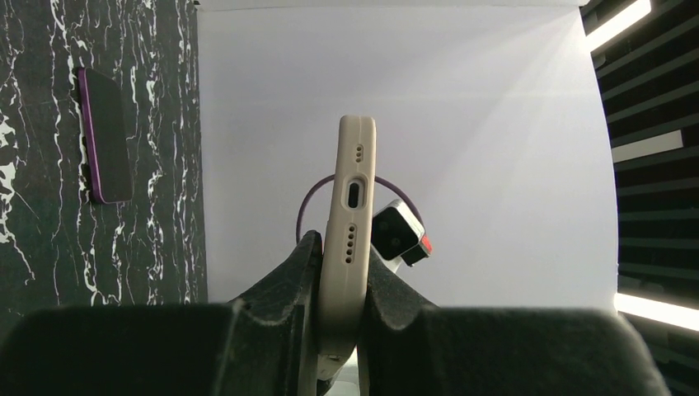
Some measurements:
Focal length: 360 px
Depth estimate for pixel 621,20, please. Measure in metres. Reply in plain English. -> The range from the camera to pixel 621,20 is 1.889 meters.
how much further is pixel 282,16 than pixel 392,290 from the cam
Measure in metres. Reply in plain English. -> Along the optical axis, pixel 282,16 lies beyond pixel 392,290 by 0.765 meters.
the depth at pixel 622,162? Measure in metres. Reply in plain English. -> In camera coordinates, pixel 622,162 has a depth of 2.021 meters.
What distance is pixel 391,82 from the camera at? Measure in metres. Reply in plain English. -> Measured from the camera, pixel 391,82 is 0.846 meters away.
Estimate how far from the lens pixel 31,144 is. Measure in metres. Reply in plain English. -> From the viewpoint of this photo, pixel 31,144 is 0.298 meters away.
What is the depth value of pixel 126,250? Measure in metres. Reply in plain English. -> Along the camera's viewing axis, pixel 126,250 is 0.438 meters out.
